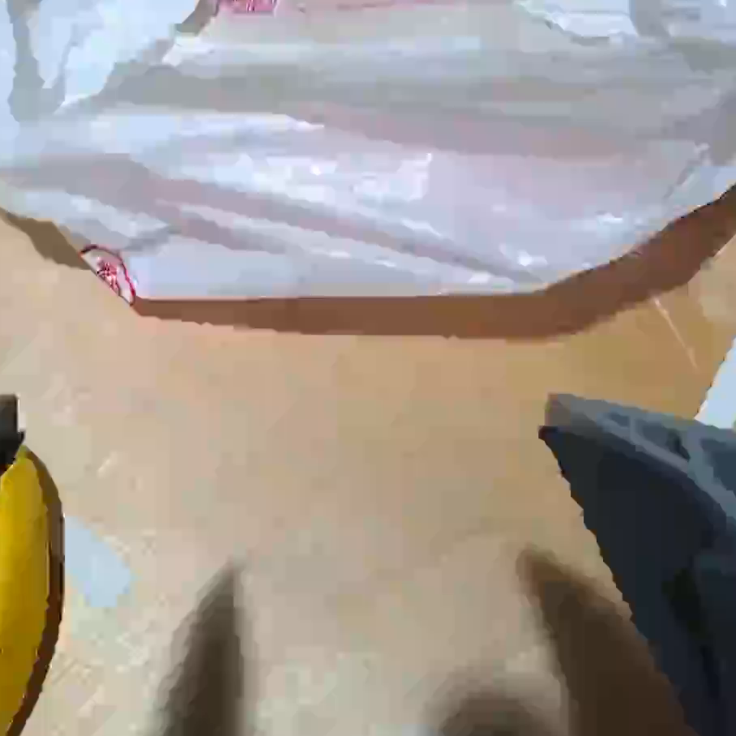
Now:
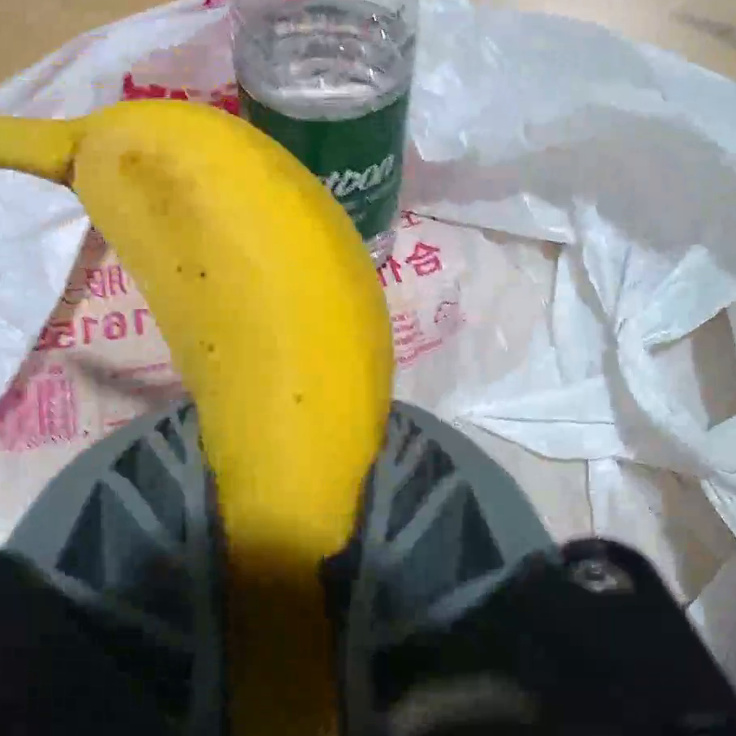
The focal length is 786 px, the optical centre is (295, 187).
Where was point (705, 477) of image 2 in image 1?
[666, 16]
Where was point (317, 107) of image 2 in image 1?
out of view
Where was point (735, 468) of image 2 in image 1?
out of view
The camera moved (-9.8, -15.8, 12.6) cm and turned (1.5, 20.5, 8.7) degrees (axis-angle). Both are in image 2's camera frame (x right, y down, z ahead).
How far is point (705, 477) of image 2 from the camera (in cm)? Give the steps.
In image 1: (666, 16)
Lens distortion: too large to triangulate
Estimated depth ≈ 21.8 cm
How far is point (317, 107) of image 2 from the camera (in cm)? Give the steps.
In image 1: out of view, so can't triangulate
Estimated depth ≈ 24.4 cm
